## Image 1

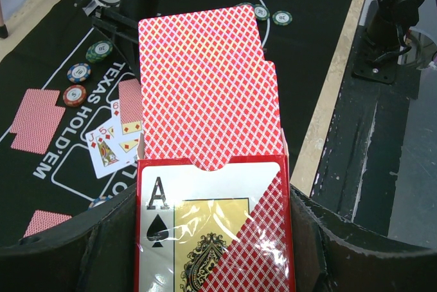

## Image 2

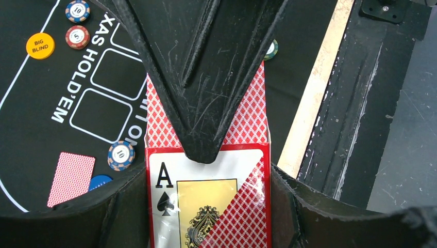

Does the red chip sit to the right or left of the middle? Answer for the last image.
Left.
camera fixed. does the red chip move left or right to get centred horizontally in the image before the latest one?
Right.
